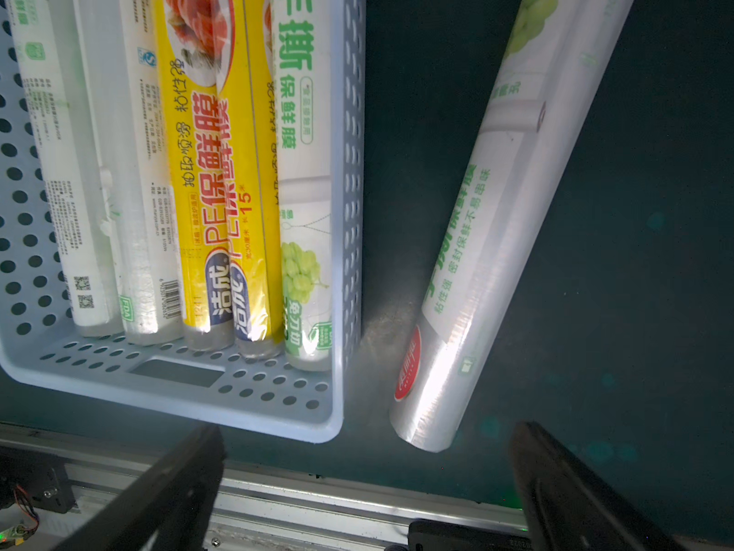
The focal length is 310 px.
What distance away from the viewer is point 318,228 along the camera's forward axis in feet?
0.591

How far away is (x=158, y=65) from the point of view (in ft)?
0.610

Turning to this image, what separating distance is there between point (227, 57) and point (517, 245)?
189 millimetres

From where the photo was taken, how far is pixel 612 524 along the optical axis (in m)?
0.062

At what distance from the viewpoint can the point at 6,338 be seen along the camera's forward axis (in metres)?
0.206

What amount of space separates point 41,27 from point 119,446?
36.4 centimetres

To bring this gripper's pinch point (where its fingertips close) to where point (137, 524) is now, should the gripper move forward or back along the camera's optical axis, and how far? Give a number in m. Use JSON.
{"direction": "back", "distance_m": 0.033}

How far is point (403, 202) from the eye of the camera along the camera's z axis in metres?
0.217

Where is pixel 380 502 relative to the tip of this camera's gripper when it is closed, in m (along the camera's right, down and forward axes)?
(0.010, 0.142, 0.188)

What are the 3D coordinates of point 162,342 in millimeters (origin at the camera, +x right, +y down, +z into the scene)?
(-155, 47, 229)

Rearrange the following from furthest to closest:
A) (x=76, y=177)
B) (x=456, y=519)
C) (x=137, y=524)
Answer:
(x=456, y=519) → (x=76, y=177) → (x=137, y=524)

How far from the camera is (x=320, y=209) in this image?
0.177 meters

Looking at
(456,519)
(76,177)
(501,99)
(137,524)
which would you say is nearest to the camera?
(137,524)

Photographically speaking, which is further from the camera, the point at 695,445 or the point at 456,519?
the point at 456,519

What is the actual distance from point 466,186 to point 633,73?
111 mm

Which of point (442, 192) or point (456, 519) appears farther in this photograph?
point (456, 519)

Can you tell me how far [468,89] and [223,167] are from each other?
160mm

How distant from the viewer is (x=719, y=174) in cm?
18.2

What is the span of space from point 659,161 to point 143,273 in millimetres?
336

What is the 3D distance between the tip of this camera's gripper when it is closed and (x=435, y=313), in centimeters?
10.6

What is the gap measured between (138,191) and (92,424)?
293 millimetres

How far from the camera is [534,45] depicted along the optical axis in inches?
5.86

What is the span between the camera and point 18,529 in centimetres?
37.7

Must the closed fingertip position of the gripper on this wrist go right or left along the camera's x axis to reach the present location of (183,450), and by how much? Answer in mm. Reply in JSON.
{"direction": "left", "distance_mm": 49}

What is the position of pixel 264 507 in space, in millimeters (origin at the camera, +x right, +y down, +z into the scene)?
(-106, 220, 314)

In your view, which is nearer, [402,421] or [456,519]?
[402,421]

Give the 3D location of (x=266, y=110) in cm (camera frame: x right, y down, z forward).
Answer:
(-6.0, -9.2, 18.2)
